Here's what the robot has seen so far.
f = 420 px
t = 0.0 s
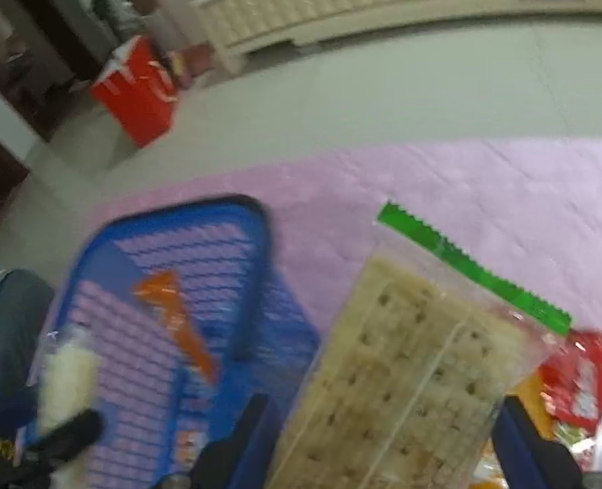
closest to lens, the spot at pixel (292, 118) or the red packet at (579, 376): the red packet at (579, 376)
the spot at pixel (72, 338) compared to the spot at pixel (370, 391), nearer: the spot at pixel (370, 391)
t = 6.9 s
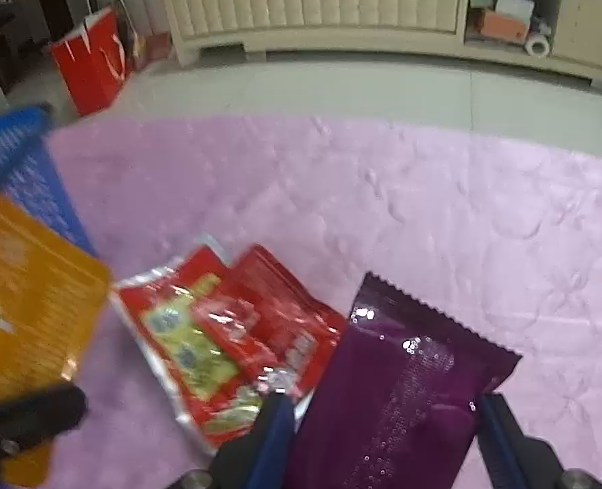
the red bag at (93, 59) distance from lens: 1335 mm
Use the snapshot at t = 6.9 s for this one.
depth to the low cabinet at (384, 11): 1226 mm
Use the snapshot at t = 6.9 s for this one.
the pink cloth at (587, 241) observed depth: 232 mm
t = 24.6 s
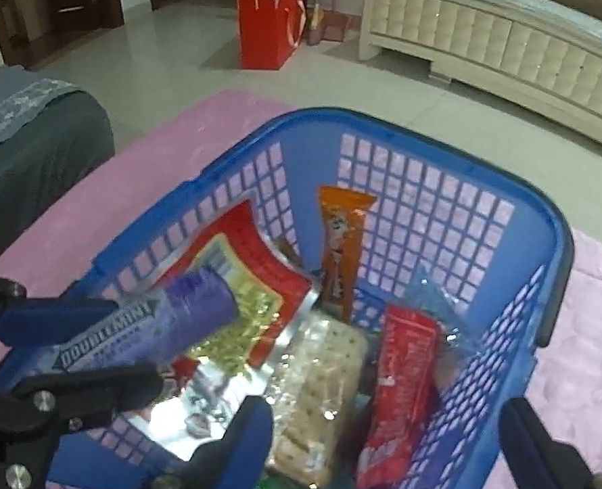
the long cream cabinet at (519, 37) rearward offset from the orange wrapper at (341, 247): 846 mm
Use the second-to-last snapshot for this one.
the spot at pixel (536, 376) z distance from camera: 184 mm
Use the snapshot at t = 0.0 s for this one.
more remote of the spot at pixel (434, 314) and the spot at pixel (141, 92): the spot at pixel (141, 92)
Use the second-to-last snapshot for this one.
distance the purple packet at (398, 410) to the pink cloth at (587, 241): 214 mm
